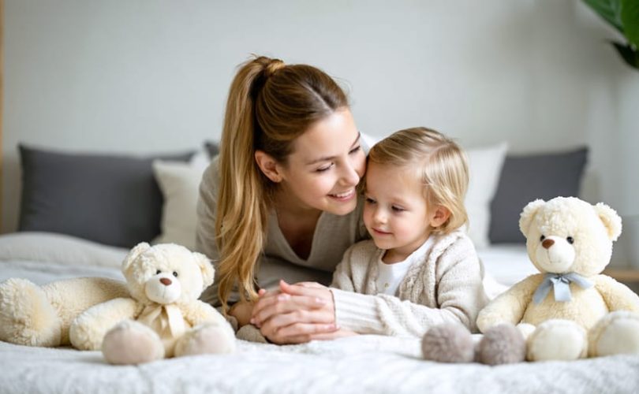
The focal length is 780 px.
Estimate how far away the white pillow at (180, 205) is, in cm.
296.5
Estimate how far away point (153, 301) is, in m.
1.46
